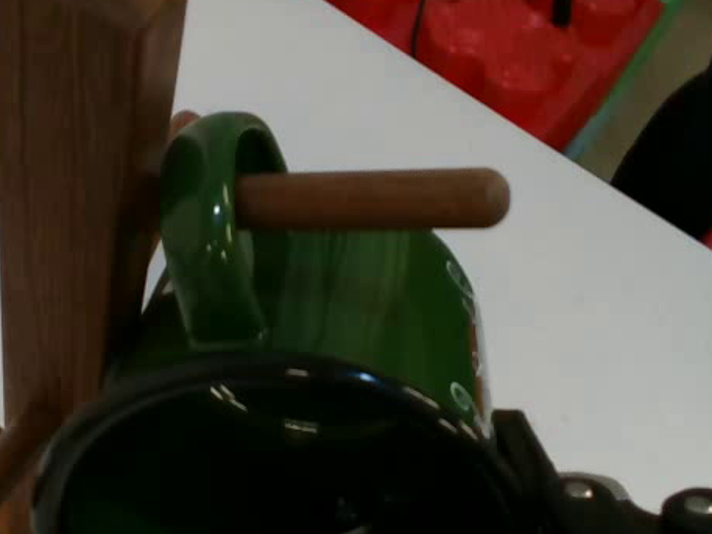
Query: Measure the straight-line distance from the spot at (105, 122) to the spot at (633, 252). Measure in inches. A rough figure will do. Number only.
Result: 20
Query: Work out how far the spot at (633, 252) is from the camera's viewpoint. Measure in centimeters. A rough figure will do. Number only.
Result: 61
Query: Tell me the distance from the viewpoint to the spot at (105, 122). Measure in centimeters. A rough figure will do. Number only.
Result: 14
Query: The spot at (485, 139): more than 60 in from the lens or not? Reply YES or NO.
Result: NO
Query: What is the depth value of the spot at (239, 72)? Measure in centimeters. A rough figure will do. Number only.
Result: 61
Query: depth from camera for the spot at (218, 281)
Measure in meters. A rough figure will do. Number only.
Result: 0.15
